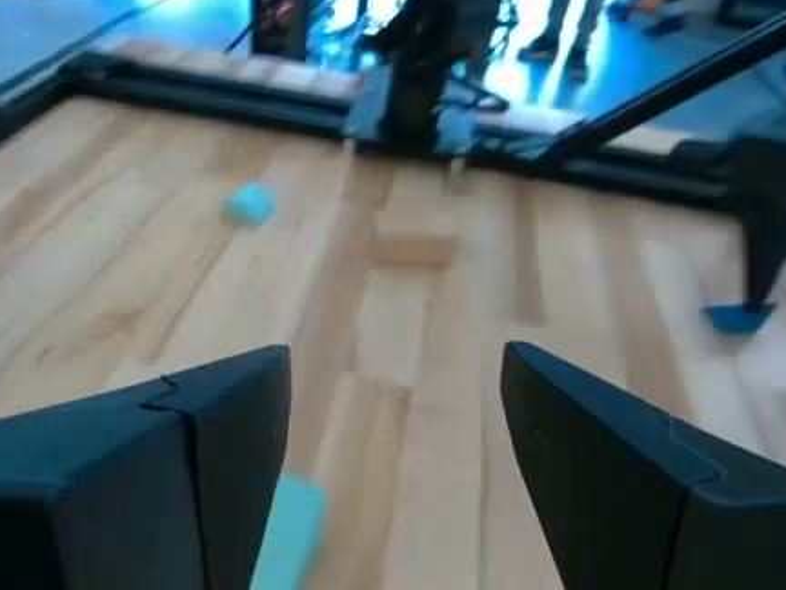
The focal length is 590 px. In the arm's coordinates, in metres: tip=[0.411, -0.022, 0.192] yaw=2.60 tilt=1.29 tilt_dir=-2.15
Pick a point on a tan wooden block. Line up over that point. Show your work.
Tan wooden block: pixel (417, 235)
Where the gripper would land: below the picture
Gap right in the picture ~ 0.067 m
Gap up in the picture ~ 0.303 m
Picture right, in the arm's axes = (cos(yaw), sin(yaw)) = (cos(2.60), sin(2.60)) = (-0.857, 0.516)
Picture up, in the arm's axes = (-sin(yaw), cos(yaw)) = (-0.516, -0.857)
Move = gap right * picture right + gap up * picture up = 0.067 * (-0.857, 0.516) + 0.303 * (-0.516, -0.857) = (-0.214, -0.225) m
New position = tip + move = (0.411, -0.022) + (-0.214, -0.225) = (0.197, -0.247) m
Distance to move = sqrt((-0.214)**2 + (-0.225)**2) = 0.311 m
Already lined up (within 0.02 m)? 0.311 >= 0.02, so no
